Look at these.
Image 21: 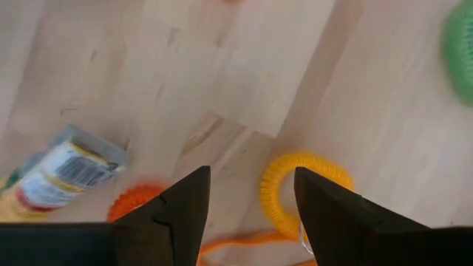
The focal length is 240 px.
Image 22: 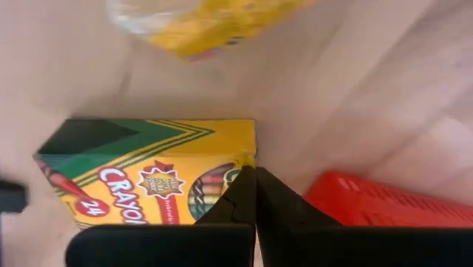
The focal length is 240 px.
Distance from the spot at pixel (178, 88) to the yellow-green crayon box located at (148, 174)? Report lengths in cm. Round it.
The distance is about 4 cm.

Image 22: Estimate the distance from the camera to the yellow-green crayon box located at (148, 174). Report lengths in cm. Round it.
Close to 11 cm.

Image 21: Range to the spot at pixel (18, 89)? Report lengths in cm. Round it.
13 cm or so.

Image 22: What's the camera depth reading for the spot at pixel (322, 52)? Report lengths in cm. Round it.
Estimated at 10 cm.

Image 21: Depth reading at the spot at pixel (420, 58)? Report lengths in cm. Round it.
Looks like 13 cm.

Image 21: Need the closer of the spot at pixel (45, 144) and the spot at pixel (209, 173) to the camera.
The spot at pixel (209, 173).

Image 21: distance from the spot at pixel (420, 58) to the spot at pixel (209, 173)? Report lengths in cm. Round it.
Estimated: 13 cm.

